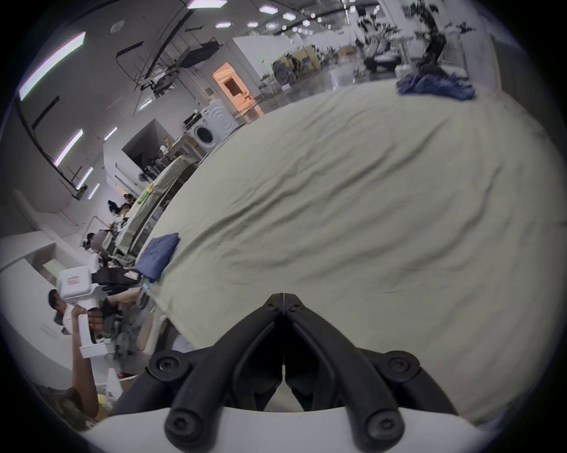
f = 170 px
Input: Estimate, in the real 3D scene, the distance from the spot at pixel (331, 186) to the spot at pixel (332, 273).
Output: about 0.5 feet
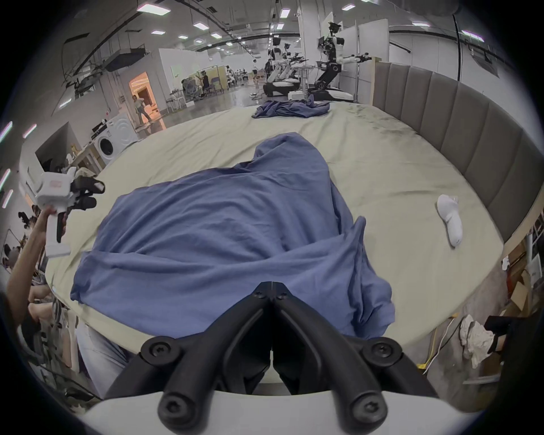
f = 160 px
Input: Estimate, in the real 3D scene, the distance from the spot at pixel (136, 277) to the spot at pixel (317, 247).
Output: about 1.0 feet
